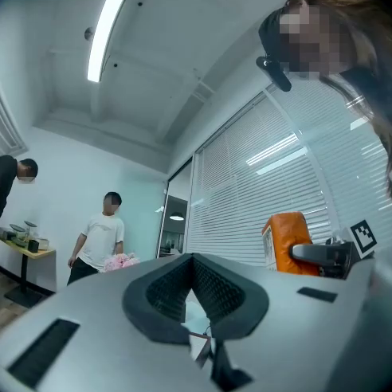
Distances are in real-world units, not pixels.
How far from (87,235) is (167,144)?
2.51 m

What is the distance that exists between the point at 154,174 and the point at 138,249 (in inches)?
54.16

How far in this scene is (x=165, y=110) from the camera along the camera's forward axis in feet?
6.96

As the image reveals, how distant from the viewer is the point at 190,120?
2.35 metres

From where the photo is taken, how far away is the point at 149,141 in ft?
8.31

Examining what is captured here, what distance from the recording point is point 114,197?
4.254 ft

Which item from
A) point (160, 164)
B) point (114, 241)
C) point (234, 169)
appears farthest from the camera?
point (160, 164)

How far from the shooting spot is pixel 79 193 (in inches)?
55.19

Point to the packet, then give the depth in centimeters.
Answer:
(289, 244), 15.5 centimeters

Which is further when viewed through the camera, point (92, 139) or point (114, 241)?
point (92, 139)

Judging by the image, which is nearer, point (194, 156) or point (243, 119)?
point (243, 119)

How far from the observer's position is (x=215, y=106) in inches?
61.59

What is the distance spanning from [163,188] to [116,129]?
171.7cm

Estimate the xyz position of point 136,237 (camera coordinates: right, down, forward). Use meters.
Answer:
(-0.920, 0.653, 1.689)

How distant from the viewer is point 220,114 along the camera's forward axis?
4.452 ft

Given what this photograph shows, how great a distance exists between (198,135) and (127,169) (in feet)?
4.50

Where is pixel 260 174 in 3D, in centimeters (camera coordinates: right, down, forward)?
(42.0, -14.4, 73.3)

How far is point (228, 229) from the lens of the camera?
0.82 m
